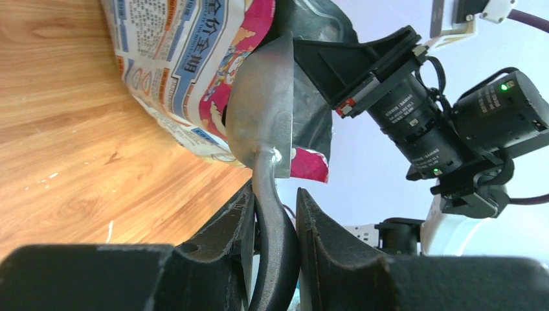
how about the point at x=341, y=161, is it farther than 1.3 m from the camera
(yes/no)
No
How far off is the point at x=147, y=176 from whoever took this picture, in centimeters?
Depth: 43.1 cm.
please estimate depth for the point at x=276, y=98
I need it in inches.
Approximately 6.2 in.
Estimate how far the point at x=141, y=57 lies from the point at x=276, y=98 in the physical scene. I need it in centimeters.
Estimated: 22.4 cm.
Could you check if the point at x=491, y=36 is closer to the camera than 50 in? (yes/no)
Yes
